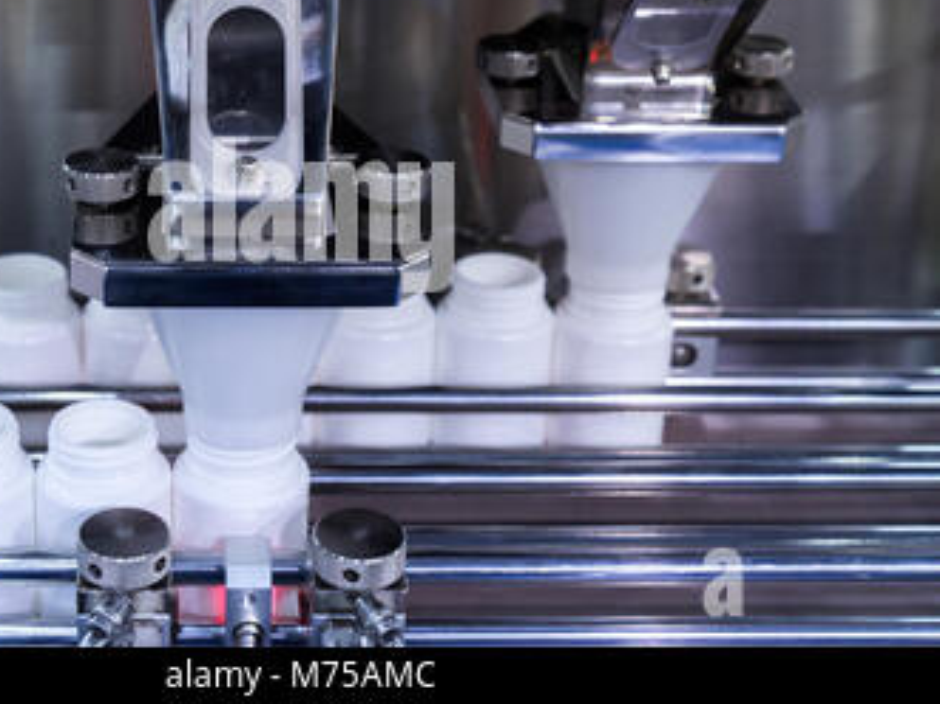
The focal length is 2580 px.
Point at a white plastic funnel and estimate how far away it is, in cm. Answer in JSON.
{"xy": [242, 370], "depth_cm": 94.1}
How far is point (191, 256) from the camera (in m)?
0.895
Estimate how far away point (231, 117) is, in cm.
89.7
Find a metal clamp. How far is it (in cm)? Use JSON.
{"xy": [359, 580], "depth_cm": 88.2}
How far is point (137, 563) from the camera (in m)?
0.877
